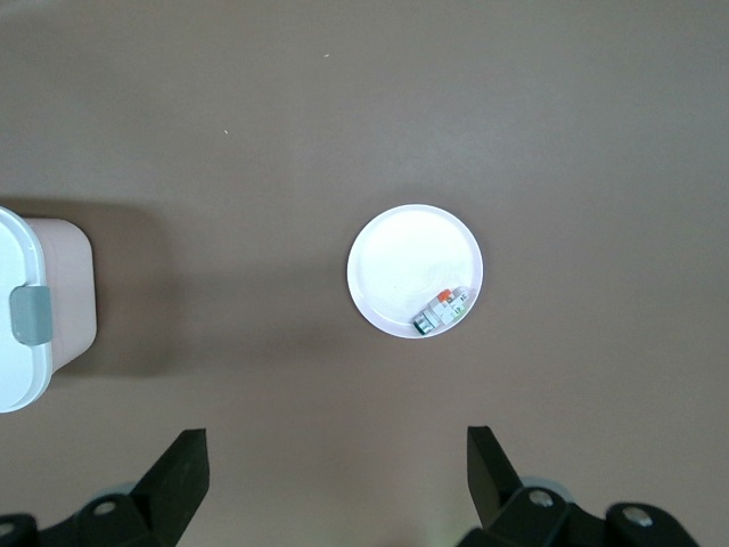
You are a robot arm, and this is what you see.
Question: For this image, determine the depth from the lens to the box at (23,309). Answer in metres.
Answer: 0.473 metres

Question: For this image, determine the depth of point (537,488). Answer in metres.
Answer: 0.109 metres

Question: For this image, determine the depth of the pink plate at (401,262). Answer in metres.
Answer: 0.612 metres

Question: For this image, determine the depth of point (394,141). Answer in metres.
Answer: 0.588 metres

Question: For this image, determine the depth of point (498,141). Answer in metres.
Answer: 0.585 metres

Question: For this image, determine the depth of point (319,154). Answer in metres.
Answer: 0.592 metres

